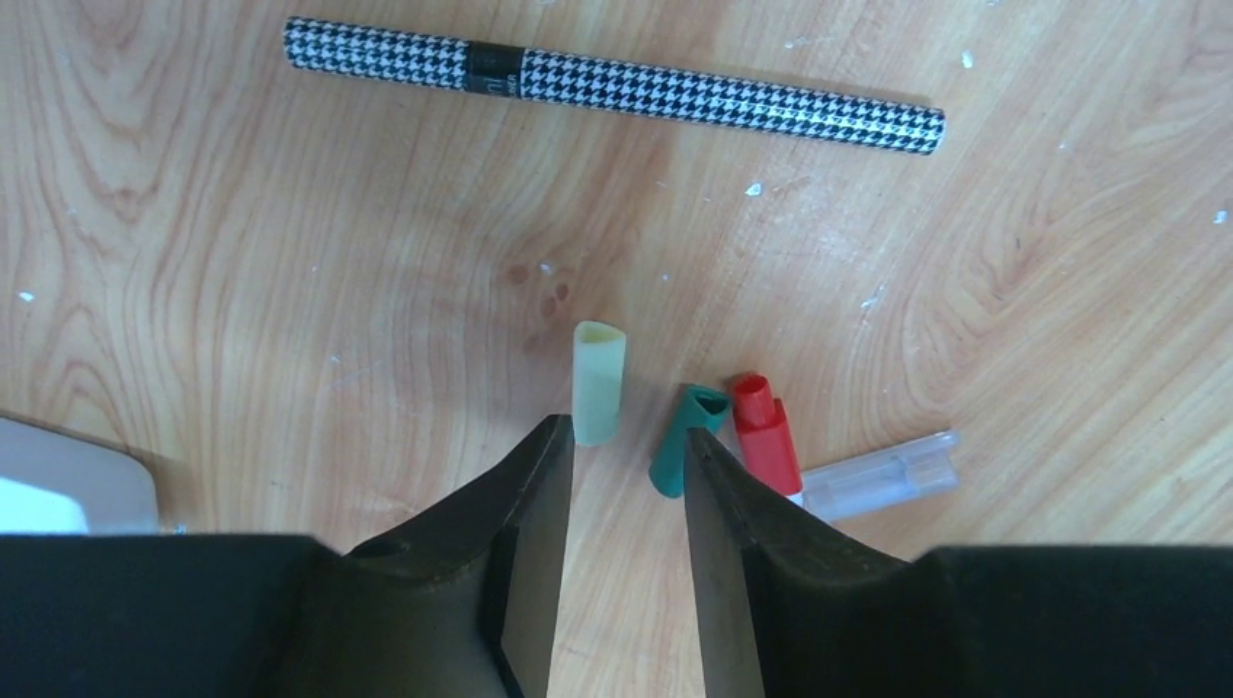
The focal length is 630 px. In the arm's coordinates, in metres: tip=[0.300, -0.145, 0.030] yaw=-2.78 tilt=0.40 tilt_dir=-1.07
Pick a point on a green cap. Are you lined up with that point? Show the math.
Green cap: pixel (704, 407)
Spot straight below the gripper: (629, 393)
Gap right in the image ≈ 0.019 m
Gap up in the image ≈ 0.000 m
Image right, in the arm's axes = (cos(yaw), sin(yaw)) = (cos(-2.78), sin(-2.78)) = (-0.935, -0.354)
Image up, in the arm's axes = (-sin(yaw), cos(yaw)) = (0.354, -0.935)
Move = gap right × image right + gap up × image up = 0.019 × (-0.935, -0.354) + 0.000 × (0.354, -0.935) = (-0.018, -0.007) m
New position = tip + move = (0.300, -0.145) + (-0.018, -0.007) = (0.282, -0.152) m
Length of the move = √((-0.018)² + (-0.007)²) = 0.019 m
Lined up (within 0.02 m)? 0.019 < 0.02, so yes
